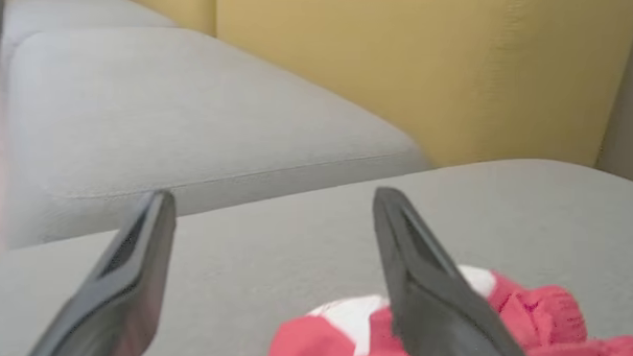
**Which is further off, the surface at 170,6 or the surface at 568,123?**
surface at 170,6

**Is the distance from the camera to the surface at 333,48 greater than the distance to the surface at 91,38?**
No.

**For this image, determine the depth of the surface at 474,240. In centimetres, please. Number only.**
41.2

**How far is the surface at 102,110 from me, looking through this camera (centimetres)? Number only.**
71.3

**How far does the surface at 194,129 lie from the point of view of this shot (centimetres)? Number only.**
67.0

